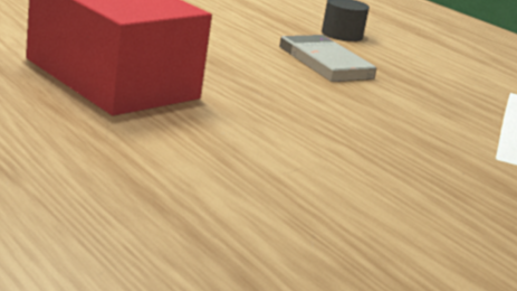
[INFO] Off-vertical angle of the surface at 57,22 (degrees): 0°
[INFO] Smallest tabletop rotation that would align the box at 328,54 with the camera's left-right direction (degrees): 61°
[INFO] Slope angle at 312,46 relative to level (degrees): 1°
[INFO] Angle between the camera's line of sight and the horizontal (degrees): 24°
